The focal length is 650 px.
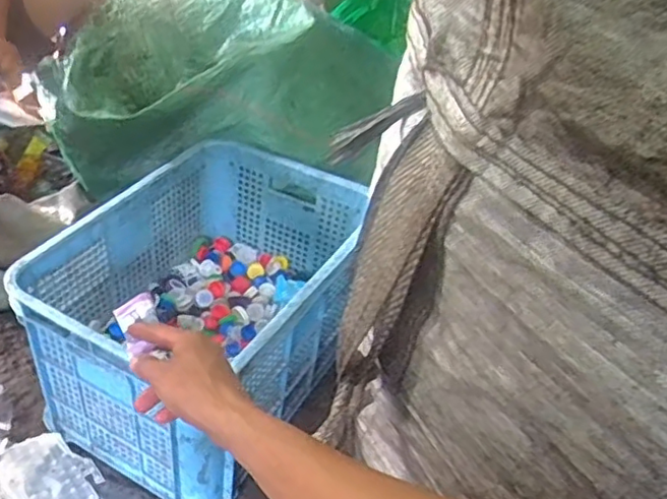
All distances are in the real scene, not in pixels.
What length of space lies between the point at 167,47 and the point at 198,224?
32.0 centimetres

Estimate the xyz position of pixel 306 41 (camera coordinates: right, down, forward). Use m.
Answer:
(-0.056, -0.358, 1.182)

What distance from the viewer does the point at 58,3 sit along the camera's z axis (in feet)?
4.209

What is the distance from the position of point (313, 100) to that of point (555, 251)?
2.534 ft

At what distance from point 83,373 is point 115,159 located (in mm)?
431

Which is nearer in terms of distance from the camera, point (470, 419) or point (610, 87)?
point (610, 87)

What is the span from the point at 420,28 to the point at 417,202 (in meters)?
0.172

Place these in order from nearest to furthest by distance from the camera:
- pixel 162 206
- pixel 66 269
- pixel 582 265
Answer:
pixel 582 265 → pixel 66 269 → pixel 162 206

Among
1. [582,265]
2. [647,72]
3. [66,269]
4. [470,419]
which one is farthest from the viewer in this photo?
[66,269]

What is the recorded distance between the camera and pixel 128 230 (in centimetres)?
102.3

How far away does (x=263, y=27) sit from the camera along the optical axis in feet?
4.040

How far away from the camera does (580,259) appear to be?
442 mm

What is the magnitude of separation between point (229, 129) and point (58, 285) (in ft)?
1.314

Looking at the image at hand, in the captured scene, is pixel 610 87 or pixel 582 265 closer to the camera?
pixel 610 87

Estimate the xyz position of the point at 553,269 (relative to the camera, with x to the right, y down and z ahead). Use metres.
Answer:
(0.142, 0.016, 0.459)

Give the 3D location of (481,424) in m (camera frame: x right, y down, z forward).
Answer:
(0.120, 0.148, 0.554)

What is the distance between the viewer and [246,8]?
123.8 centimetres

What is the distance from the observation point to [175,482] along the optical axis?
2.840 feet

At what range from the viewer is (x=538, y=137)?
0.465m

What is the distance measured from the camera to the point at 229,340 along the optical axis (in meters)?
1.062

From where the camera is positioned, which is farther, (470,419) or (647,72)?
(470,419)

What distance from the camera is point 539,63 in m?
0.445

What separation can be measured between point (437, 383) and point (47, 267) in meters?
0.578
